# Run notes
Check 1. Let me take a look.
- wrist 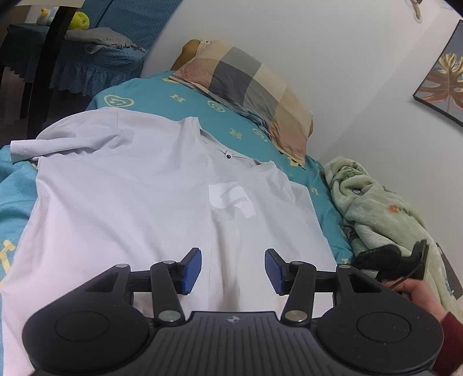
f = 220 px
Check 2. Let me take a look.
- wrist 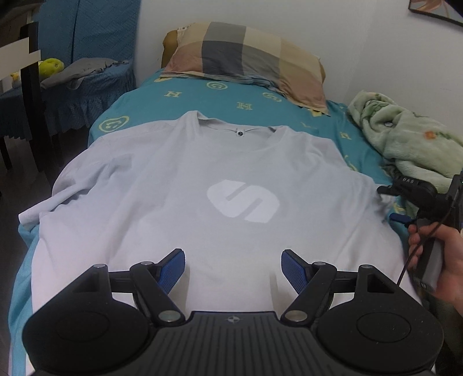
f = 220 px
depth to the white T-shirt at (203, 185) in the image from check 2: 27 cm
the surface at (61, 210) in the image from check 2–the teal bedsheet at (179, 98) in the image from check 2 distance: 44 cm
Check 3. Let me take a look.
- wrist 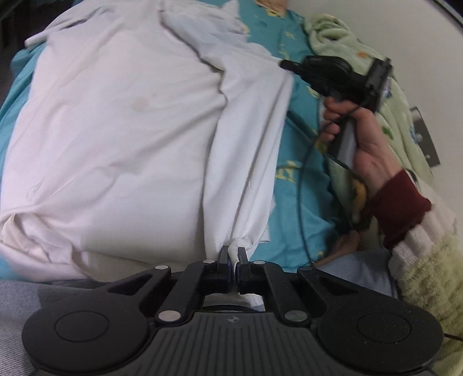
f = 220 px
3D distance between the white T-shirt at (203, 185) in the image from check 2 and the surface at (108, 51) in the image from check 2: 108 cm
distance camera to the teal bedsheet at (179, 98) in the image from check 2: 53 cm
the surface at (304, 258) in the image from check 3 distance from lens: 34 cm
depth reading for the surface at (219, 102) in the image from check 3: 27 cm
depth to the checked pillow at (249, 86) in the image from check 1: 85 cm
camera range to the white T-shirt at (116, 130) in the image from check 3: 19 cm
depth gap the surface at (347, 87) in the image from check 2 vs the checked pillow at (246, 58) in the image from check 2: 34 cm
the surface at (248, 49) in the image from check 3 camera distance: 34 cm
